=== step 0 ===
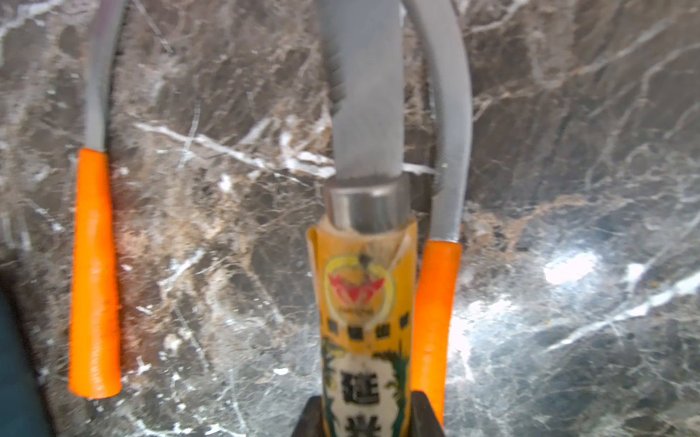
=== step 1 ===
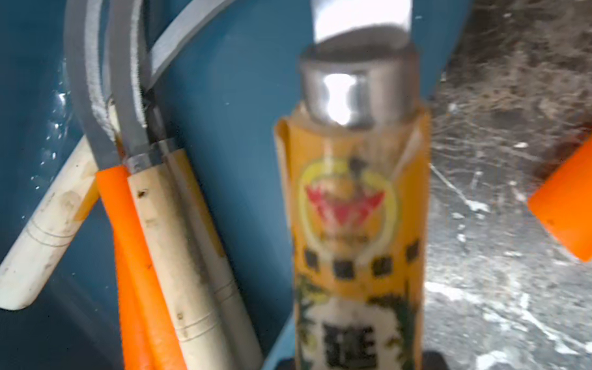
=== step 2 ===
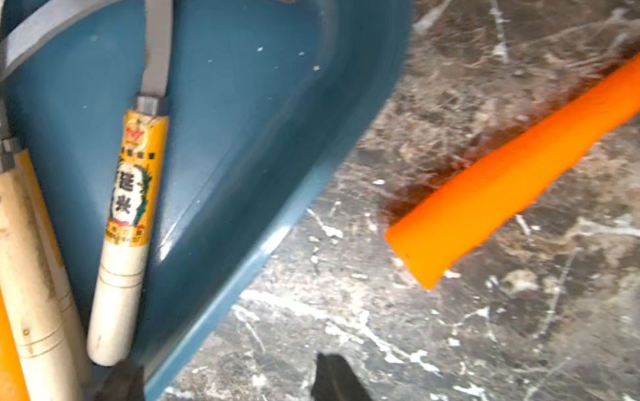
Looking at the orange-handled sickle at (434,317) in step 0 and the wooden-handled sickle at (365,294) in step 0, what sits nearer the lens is the wooden-handled sickle.
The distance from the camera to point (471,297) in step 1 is 0.210 meters.
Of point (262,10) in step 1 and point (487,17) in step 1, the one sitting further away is point (262,10) in step 1.
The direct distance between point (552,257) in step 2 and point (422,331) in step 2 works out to 0.070 meters.
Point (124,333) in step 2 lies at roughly 0.227 meters from the camera.
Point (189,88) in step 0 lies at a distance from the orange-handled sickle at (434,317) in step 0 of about 0.162 meters.
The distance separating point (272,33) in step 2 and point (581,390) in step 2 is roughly 0.225 meters.
